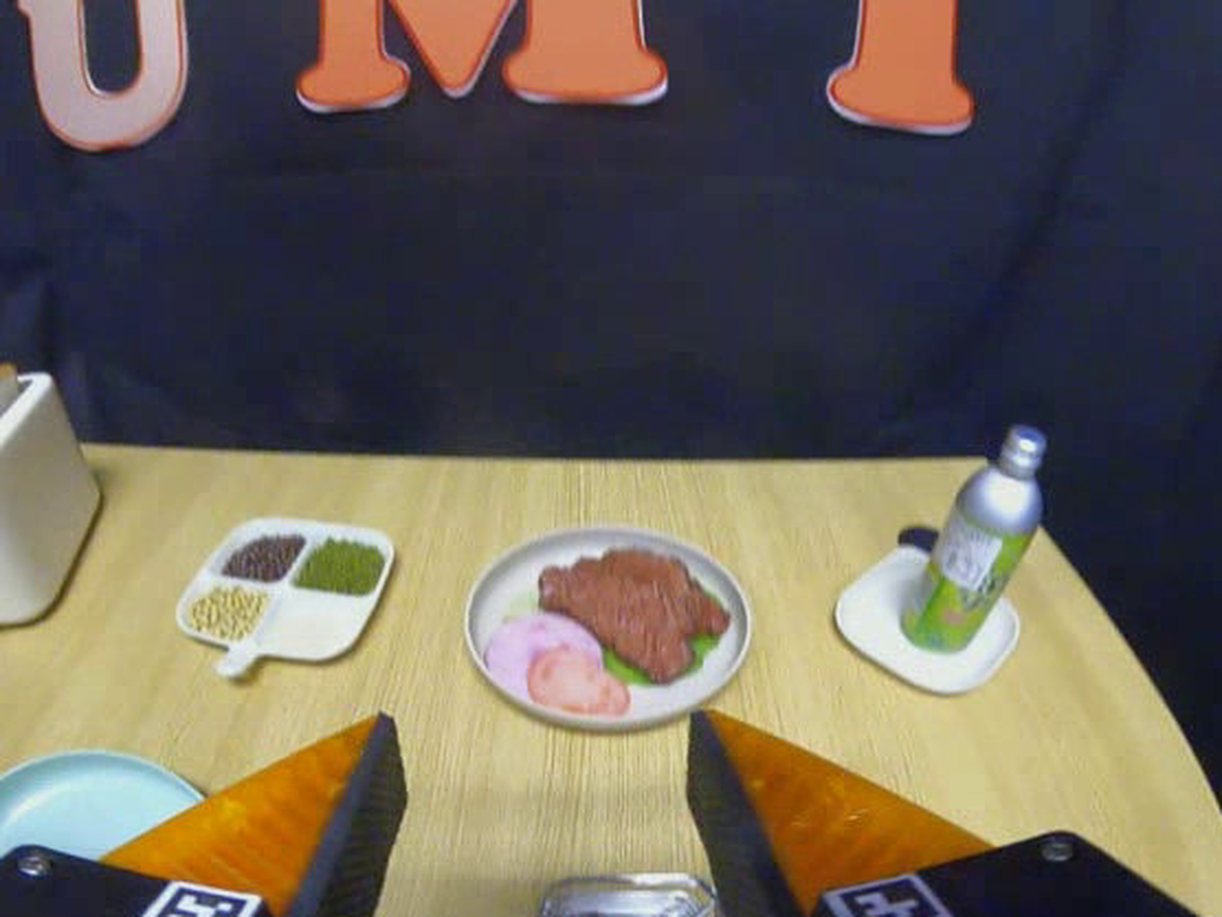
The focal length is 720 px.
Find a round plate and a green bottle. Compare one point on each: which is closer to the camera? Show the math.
Round plate: pixel (502, 594), depth ~ 53.8 cm
Green bottle: pixel (1001, 506), depth ~ 35.5 cm
Compare the depths: 35.5 < 53.8
Answer: green bottle
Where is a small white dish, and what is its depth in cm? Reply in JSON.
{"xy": [873, 599], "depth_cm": 49.0}
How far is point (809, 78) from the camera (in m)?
0.53
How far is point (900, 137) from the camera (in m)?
0.54
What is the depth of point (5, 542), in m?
0.47
